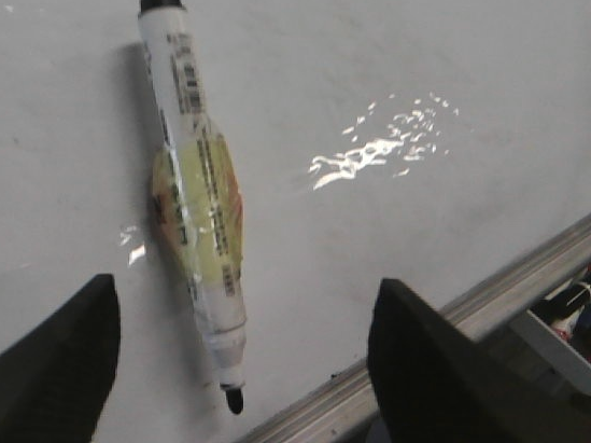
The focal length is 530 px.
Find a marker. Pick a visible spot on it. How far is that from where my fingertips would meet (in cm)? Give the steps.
Where the fingertips would meet: at (245, 313), depth ≈ 11.6 cm
Marker: at (192, 196), depth ≈ 15.1 cm
Ahead = object depth - fingertip depth = 15.1 - 11.6 = 3.5 cm
Right of the fingertips ≈ -1.5 cm
Down from the fingertips ≈ -2.3 cm
Distance = sqrt(ahead^2 + right^2 + down^2) = sqrt(3.5^2 + (-1.5)^2 + (-2.3)^2) = 4.4 cm
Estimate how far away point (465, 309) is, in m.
0.221
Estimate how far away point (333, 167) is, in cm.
20.3
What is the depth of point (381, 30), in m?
0.224
